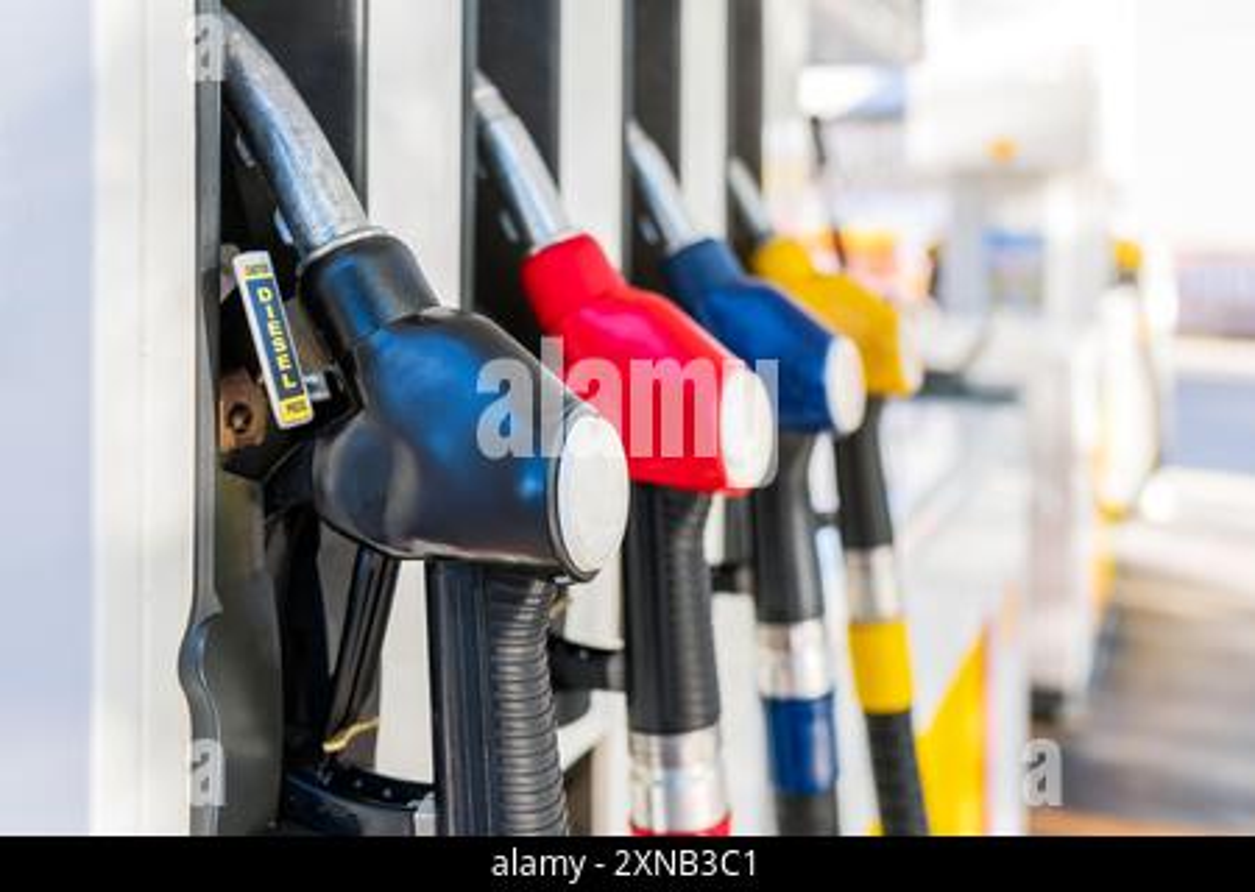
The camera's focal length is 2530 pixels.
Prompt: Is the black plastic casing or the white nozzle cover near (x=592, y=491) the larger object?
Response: The black plastic casing

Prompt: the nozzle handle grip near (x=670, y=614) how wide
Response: ~4 cm

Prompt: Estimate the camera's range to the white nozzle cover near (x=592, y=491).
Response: ~107 cm

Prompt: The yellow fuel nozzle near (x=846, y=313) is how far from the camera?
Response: ~166 cm

